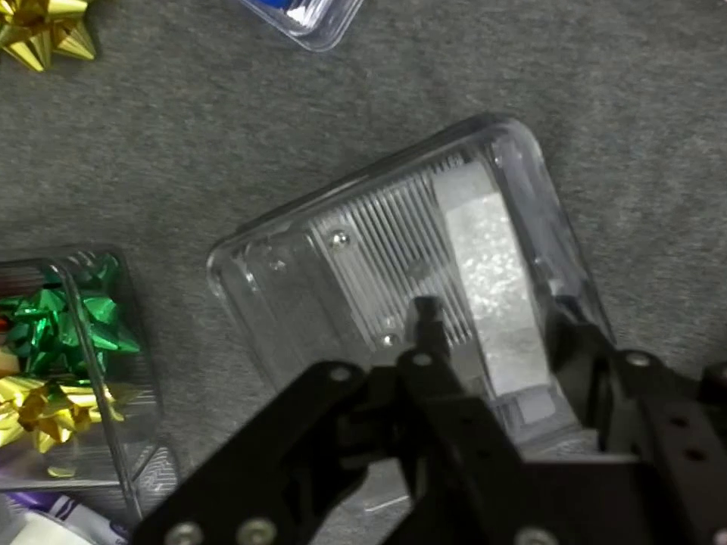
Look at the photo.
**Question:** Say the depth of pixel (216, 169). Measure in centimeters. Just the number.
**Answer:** 26.9

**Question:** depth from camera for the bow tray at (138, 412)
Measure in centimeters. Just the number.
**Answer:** 29.4

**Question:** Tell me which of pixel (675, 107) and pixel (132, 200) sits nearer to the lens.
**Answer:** pixel (675, 107)

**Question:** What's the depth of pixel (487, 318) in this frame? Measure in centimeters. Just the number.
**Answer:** 16.8

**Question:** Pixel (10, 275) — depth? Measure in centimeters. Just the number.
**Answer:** 28.2

